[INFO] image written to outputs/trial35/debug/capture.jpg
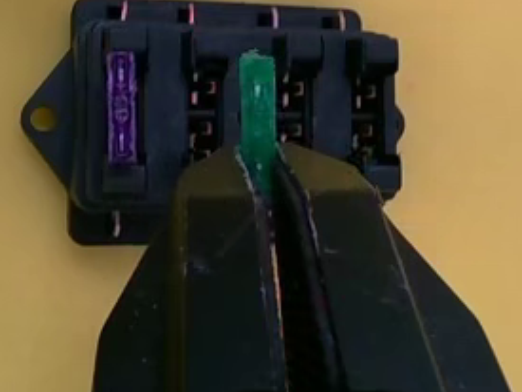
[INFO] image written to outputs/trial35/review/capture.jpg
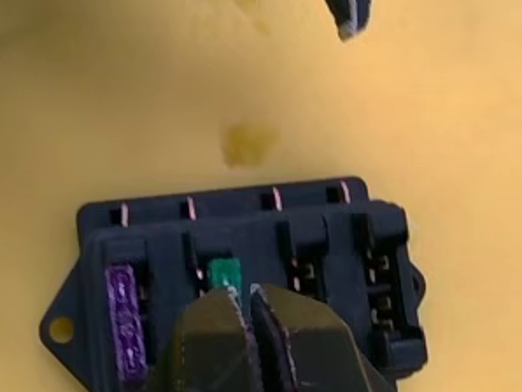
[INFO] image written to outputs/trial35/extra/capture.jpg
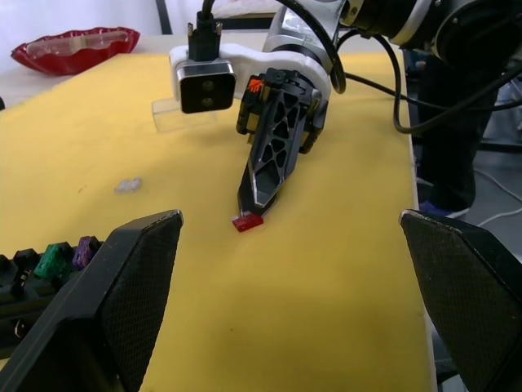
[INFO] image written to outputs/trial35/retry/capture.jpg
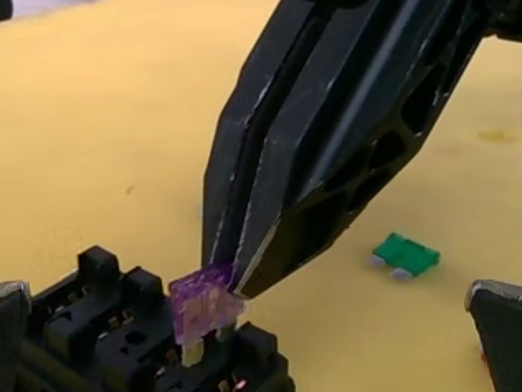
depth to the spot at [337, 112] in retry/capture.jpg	11.2 cm
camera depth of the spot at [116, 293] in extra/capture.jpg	6.0 cm
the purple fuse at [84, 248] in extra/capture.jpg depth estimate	15.0 cm
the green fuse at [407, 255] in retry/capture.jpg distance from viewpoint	21.9 cm
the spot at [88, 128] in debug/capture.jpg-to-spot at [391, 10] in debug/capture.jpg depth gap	3.4 cm
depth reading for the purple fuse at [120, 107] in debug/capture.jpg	13.6 cm
